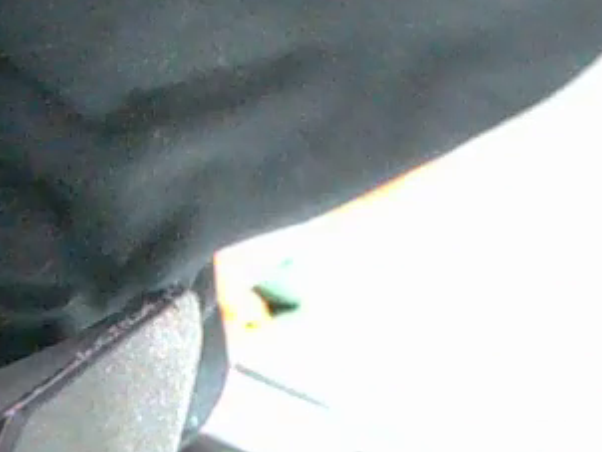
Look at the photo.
closer to camera: the surface at <511, 106> or the surface at <152, 359>?

the surface at <152, 359>

What distance separates the surface at <82, 341> from the camera?

11.8cm

Which is farther away in this picture, the surface at <399, 58> or the surface at <28, 413>?

the surface at <399, 58>

Estimate, in the real 3D scene, the distance from the surface at <152, 359> to the surface at <511, 106>.

10.4cm

Based on this photo, what's the distance between the surface at <28, 413> and the surface at <535, 439>?

26.6cm

What is the distance between the camera and the surface at <535, 439>?

31.6cm

